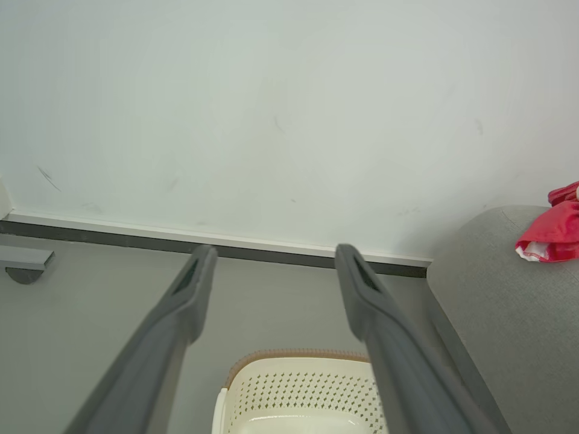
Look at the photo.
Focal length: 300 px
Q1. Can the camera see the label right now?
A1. nope

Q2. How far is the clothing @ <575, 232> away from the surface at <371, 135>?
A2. approximately 37.5cm

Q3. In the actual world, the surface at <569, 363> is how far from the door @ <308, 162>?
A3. This image doesn't seem to have a door in it.

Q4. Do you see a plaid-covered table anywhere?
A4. nope

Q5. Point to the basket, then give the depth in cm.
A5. <297, 386>, 47.0cm

